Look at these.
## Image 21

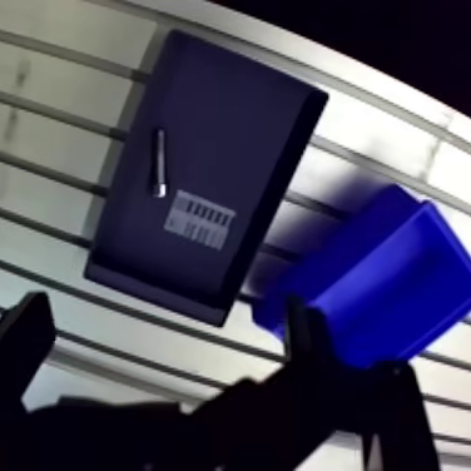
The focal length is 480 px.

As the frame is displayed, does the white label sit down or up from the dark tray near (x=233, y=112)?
Down.
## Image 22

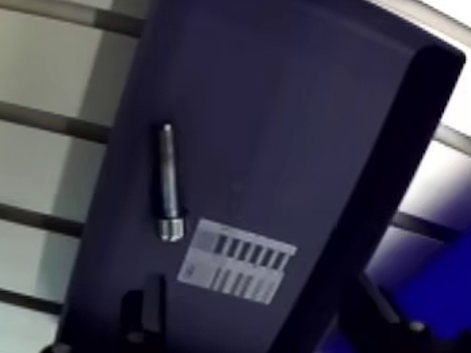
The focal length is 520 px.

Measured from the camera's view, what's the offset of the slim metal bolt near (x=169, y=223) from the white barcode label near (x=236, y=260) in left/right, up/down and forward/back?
Left: 1.3in / up: 0.7in / back: 1.0in.
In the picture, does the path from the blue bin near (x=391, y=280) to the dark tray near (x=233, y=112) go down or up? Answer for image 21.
Up.
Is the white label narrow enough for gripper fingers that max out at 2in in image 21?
Yes.
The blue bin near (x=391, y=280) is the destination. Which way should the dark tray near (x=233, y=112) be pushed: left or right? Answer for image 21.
Right.
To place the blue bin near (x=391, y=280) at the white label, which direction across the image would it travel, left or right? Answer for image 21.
Left.
